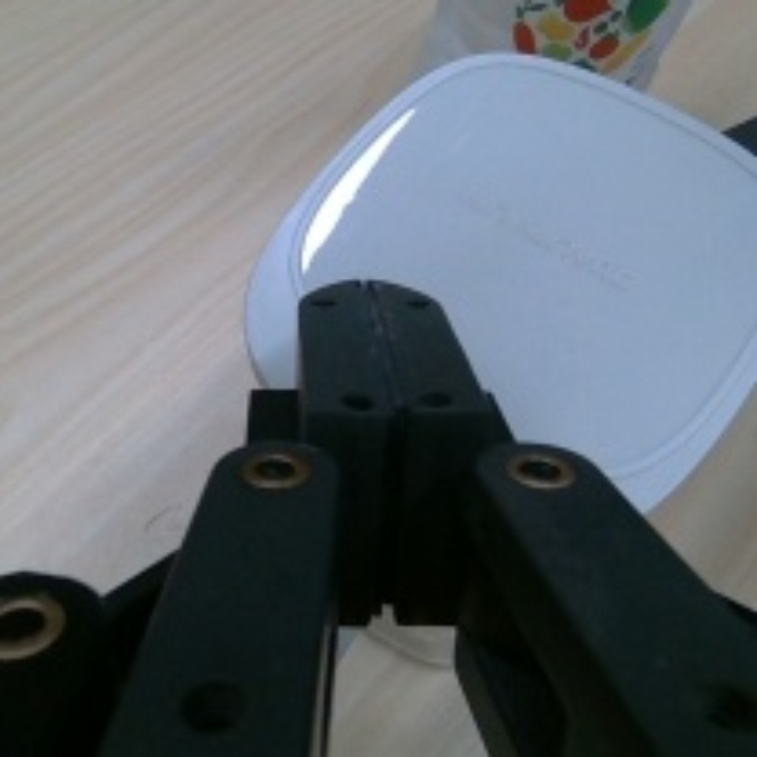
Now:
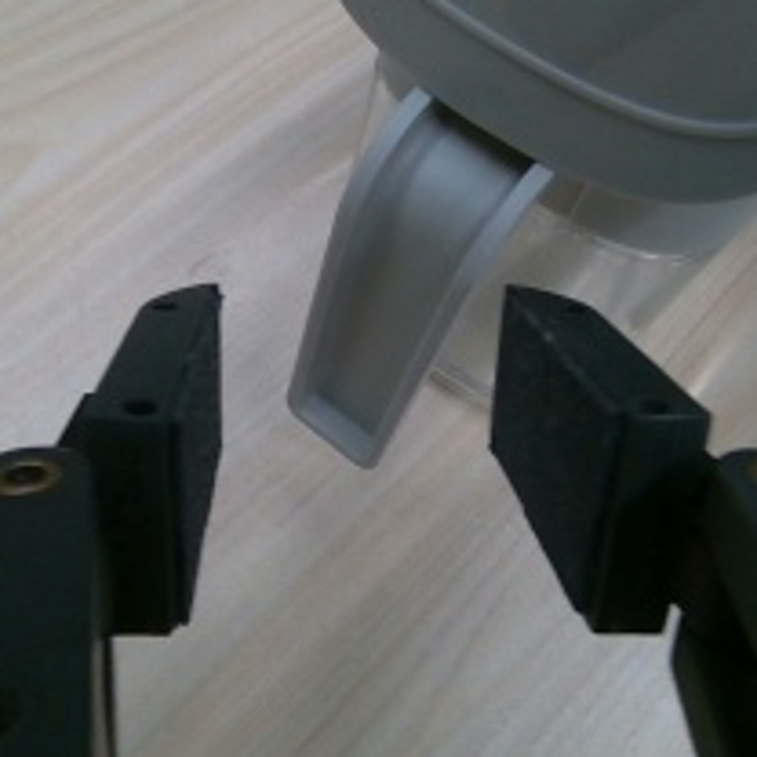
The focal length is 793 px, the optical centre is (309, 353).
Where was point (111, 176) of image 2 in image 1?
[76, 433]
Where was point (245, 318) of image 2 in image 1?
hidden
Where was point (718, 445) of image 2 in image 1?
hidden
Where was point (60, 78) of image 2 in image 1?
[33, 335]
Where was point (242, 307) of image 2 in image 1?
hidden
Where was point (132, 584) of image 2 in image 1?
on the gripper
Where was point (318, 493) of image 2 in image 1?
hidden
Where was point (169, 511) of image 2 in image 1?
on the gripper
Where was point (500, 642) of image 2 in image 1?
out of view
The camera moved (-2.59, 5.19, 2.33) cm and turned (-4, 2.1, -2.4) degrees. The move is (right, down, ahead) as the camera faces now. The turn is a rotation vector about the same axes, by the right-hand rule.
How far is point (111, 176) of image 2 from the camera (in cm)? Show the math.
In image 1: (76, 433)
Lens distortion: small
Without the rotation = (76, 433) rotated by (4, -2.1, 2.4) degrees = (43, 367)
Disparity in y = 367 - 176 = 191 px
Pixels from centre = 367 - 353 = 14 px
Depth = (focal length · move down - pixels from centre · move ahead) / disparity = (793 · 5.19 - 14 · 2.33) / 191 = (4115.67 - 32.62) / 191 = 4083.05 / 191 = 21.4 cm
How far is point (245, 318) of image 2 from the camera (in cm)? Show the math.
In image 1: hidden, so can't triangulate
Depth ≈ 19.4 cm
